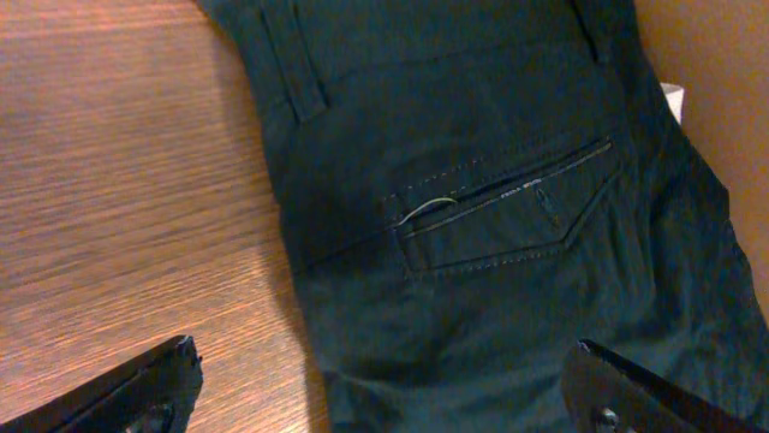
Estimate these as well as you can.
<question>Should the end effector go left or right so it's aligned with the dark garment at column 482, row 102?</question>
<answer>For the dark garment at column 482, row 102, it's right.</answer>
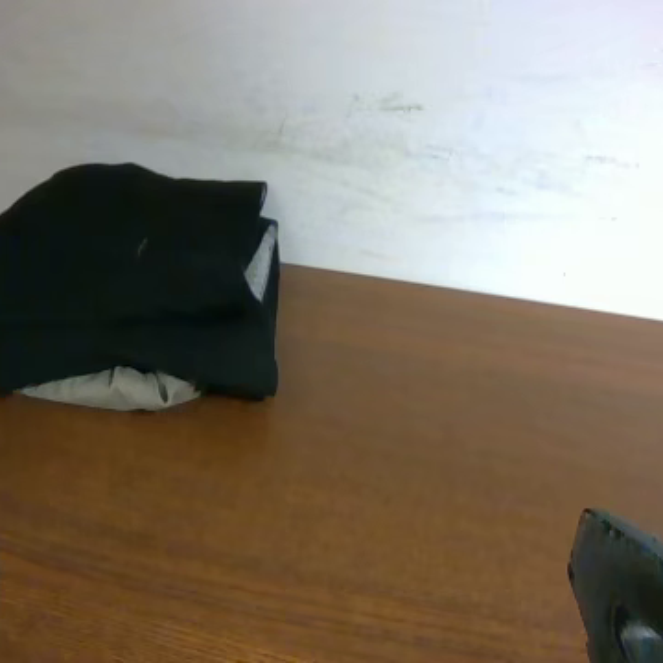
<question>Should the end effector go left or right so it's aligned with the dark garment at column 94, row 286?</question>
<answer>For the dark garment at column 94, row 286, it's left.</answer>
